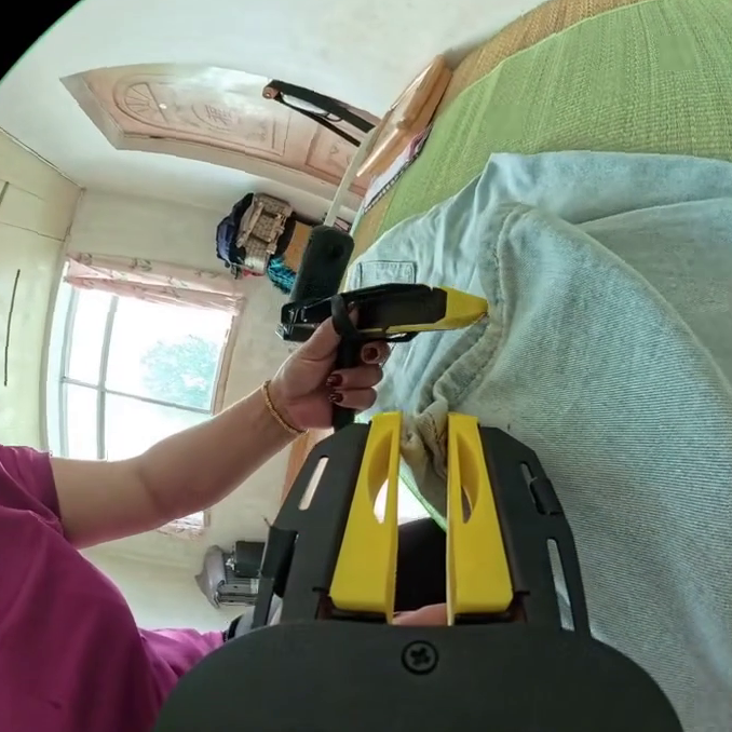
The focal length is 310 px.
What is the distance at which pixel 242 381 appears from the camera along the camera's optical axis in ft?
13.436

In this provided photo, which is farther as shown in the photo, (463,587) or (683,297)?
(683,297)

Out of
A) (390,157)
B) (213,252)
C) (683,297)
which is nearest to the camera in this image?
(683,297)

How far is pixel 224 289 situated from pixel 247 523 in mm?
3247

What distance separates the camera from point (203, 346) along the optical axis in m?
3.962

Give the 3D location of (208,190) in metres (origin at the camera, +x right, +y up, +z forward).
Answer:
(-1.730, 1.923, 2.899)

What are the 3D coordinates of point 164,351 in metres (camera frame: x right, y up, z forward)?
(-2.771, 0.310, 3.830)

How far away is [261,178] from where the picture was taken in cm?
250.0

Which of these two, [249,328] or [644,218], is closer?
[644,218]

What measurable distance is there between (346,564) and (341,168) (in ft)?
8.923

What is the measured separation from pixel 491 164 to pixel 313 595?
1.615 feet

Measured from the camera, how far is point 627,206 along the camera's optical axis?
0.172 meters

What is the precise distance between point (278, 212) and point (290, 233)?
276mm

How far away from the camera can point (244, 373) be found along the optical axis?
4.086 m

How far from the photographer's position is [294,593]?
0.182 ft

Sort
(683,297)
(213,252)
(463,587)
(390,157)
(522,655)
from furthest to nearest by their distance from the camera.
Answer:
(213,252)
(390,157)
(683,297)
(463,587)
(522,655)

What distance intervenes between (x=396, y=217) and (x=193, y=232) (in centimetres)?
367.6

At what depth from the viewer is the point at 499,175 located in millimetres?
350

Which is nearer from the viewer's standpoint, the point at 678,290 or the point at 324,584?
the point at 324,584

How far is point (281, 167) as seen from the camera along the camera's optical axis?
2444mm

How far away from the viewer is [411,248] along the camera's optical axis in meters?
0.526

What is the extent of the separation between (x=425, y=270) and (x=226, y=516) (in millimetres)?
4693

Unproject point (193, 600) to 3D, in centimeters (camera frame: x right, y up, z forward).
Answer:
(-279.0, -323.4, 333.6)
